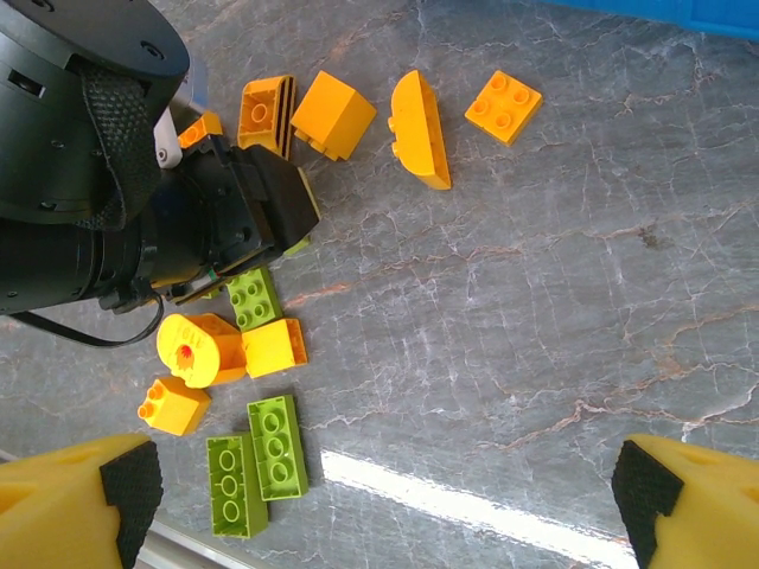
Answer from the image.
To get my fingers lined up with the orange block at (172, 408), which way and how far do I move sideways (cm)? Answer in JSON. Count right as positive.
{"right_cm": -15.2}
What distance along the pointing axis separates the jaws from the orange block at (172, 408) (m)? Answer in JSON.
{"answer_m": 0.187}
